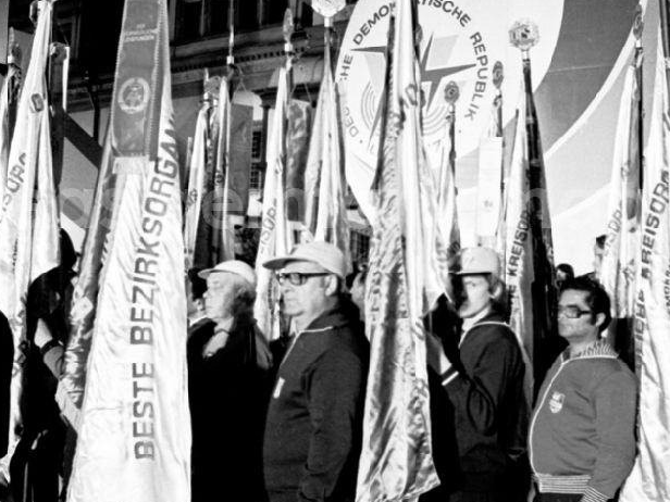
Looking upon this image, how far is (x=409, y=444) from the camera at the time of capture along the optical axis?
3.78 meters

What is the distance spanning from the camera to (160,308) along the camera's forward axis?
11.5 ft

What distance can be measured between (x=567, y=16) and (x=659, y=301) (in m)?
5.37

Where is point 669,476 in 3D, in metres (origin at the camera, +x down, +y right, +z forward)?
(0.99, 1.46, 3.86)

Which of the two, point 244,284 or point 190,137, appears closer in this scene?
point 244,284

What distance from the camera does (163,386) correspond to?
348cm

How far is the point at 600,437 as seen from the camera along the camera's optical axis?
399 cm

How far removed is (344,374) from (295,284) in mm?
499

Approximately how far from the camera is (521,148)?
631 cm

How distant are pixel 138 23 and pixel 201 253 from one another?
173 inches

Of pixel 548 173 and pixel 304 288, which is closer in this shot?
pixel 304 288

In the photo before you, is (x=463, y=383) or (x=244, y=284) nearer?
(x=463, y=383)

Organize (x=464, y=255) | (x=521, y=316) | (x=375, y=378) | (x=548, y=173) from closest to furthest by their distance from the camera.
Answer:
1. (x=375, y=378)
2. (x=464, y=255)
3. (x=521, y=316)
4. (x=548, y=173)

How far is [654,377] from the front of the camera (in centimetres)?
400

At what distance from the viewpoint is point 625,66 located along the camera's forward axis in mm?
8257

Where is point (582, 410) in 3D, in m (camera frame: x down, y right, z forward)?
(0.73, 1.13, 4.08)

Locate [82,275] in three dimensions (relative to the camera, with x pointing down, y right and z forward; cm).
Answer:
(10, -102, 376)

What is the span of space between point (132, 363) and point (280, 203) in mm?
3738

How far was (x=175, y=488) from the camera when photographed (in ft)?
11.3

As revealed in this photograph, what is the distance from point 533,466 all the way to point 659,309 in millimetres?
951

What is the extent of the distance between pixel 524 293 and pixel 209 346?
7.35 ft

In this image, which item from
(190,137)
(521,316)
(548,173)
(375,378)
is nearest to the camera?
(375,378)

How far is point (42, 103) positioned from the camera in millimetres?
5916
